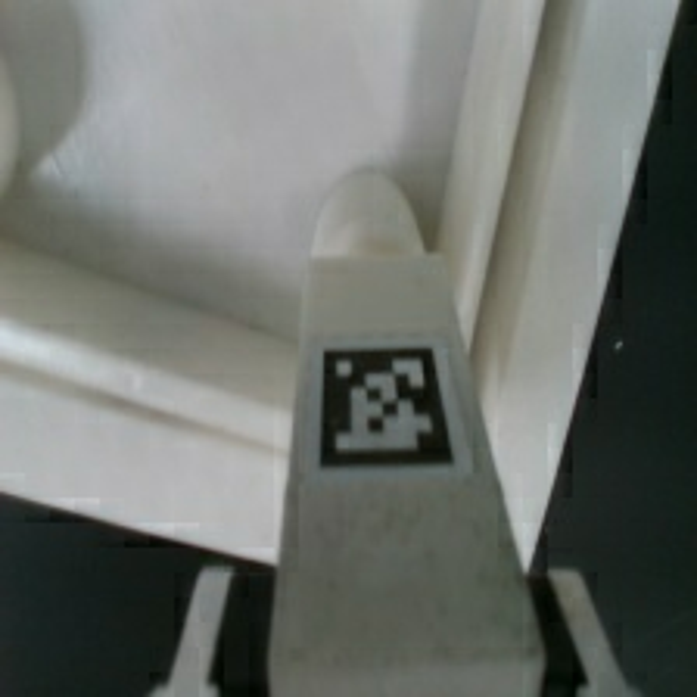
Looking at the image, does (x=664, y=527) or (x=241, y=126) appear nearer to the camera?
(x=241, y=126)

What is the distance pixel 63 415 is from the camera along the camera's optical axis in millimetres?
125

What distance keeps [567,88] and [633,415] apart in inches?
3.40

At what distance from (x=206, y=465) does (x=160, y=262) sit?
0.123 ft

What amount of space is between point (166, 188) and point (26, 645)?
0.121m

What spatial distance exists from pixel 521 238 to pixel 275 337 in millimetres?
72

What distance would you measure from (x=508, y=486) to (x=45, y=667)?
17.4 cm

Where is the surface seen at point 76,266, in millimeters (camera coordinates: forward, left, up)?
(141, 79, 12)

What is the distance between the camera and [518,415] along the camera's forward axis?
13.1cm

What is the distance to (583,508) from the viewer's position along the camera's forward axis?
0.176 m

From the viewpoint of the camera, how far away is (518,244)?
119mm

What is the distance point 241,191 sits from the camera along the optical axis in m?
0.139

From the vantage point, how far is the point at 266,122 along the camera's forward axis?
0.441ft

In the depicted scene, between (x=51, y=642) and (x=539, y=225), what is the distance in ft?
0.616

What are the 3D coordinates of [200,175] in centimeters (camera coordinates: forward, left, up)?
(13.7, 4.3, 2.6)

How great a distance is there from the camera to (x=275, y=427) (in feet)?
0.426

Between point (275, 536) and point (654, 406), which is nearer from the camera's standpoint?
point (275, 536)

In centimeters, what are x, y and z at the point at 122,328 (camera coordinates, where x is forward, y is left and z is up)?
(13.1, 6.1, 0.2)

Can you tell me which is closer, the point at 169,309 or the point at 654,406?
the point at 169,309

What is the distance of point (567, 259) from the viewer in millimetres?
121

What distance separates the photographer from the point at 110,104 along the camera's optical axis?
5.18 inches
